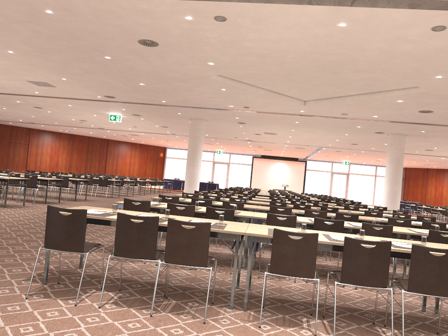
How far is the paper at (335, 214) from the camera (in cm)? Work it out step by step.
Edge pixels: (327, 215), (345, 215)
Actual size ≈ 38.0 cm
Size in pixels = 345 - 327 = 18 px
Focal length ≈ 390 px
Distance from the camera = focal length · actual size / size in pixels = 390 · 38.0 / 18 = 823.3 cm
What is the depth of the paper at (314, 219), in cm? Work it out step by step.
Edge pixels: (309, 219), (329, 219)
Actual size ≈ 31.8 cm
Size in pixels = 329 - 309 = 20 px
Distance from the camera = focal length · actual size / size in pixels = 390 · 31.8 / 20 = 620.1 cm
